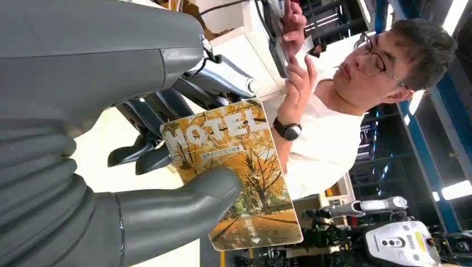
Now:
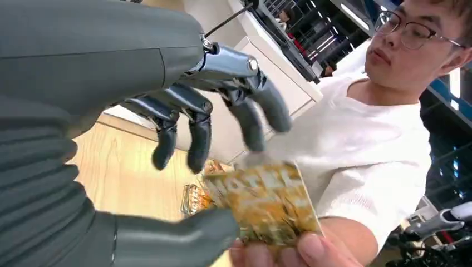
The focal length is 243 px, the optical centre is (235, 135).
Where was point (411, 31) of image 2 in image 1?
[374, 60]
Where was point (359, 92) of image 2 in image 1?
[323, 92]
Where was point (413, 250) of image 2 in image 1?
[322, 224]
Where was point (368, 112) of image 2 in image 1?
[323, 112]
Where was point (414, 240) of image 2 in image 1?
[326, 217]
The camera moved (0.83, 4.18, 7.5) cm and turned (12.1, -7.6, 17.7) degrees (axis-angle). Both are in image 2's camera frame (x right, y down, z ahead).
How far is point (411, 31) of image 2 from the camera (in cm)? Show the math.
Same point in image 1: (374, 60)
Lens distortion: small
Without the rotation = (374, 60) rotated by (-12.1, 7.6, -17.7) degrees = (386, 65)
Shift in y = 65 - 31 = 34 px
Pixels from centre = 65 - 135 = -70 px
Depth = (focal length * move down - pixels from centre * move ahead) / shift = (243 * 4.18 - (-70) * 7.5) / 34 = (1015.74 - (-525)) / 34 = 1540.74 / 34 = 45.3 cm
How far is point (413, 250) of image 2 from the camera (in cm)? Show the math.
Same point in image 1: (322, 224)
Lens distortion: small
Without the rotation = (322, 224) rotated by (-12.1, 7.6, -17.7) degrees = (407, 253)
Shift in x = 407 - 413 = -6 px, too small to triangulate
Estimated depth: about 163.0 cm
